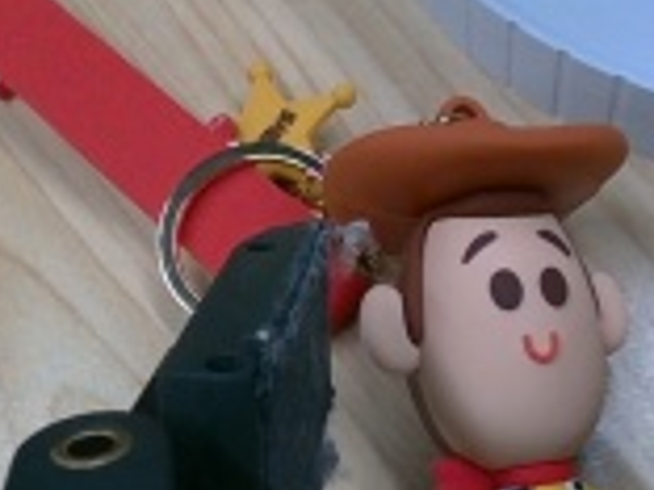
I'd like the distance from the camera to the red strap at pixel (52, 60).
About 15.9 cm
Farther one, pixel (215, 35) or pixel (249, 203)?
Pixel (215, 35)
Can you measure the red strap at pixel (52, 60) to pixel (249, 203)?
About 4.6 cm
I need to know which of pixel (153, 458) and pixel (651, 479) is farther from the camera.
Pixel (651, 479)
